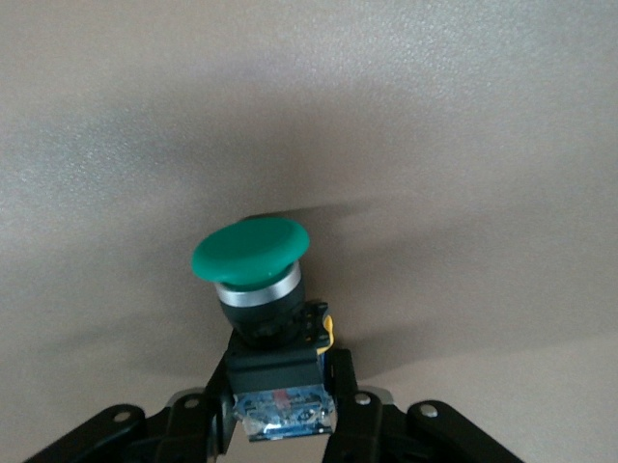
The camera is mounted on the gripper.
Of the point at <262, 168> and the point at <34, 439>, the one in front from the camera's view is the point at <262, 168>.
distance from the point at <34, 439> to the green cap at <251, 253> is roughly 17 cm
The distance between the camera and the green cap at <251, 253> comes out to 12 cm.
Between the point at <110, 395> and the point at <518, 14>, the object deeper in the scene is the point at <110, 395>.
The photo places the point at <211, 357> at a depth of 16 cm.
